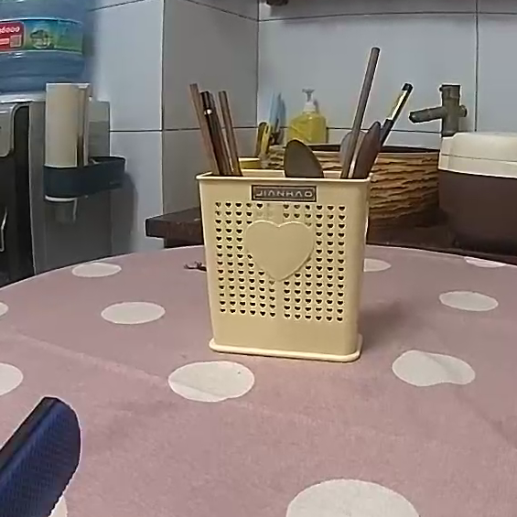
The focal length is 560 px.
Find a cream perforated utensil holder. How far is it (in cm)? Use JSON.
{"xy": [283, 243], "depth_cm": 45.4}
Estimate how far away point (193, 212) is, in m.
1.198
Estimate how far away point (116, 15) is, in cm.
116.5
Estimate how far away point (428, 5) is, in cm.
126.8
